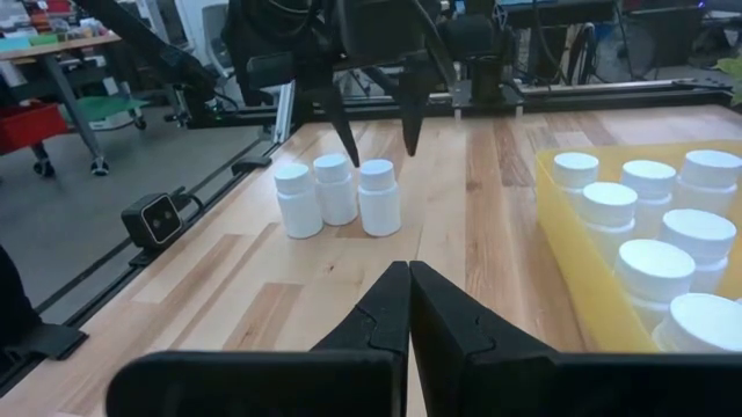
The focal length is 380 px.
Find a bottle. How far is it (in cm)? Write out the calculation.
Pixel: (377, 189)
Endpoints: (374, 160), (384, 235)
Size in pixels = sqrt((384 - 374)**2 + (235 - 160)**2) = 76 px
Physical size ~ 7.6 cm
Depth = focal length * physical size / size in pixels = 380 * 7.6 / 76 = 38.0 cm
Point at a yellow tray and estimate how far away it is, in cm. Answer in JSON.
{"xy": [609, 320], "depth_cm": 21.7}
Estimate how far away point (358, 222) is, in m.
0.413
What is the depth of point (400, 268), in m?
0.101
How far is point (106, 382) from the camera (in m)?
0.265
